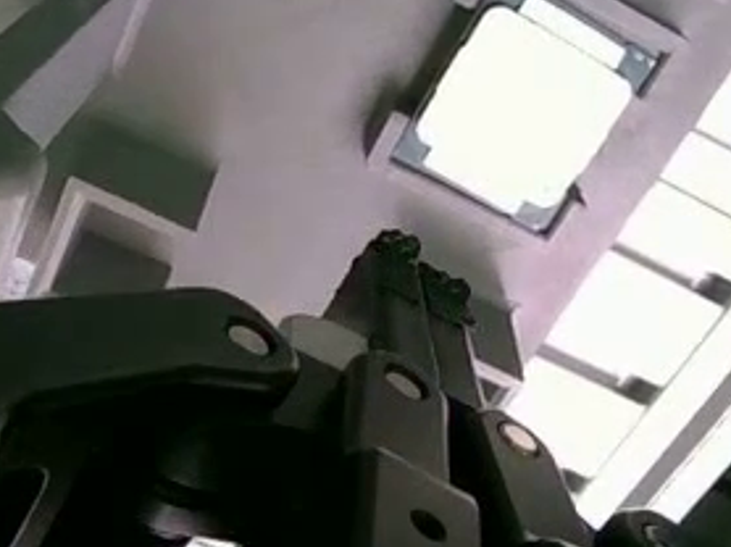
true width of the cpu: 4.4 cm.
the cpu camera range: 25.9 cm.
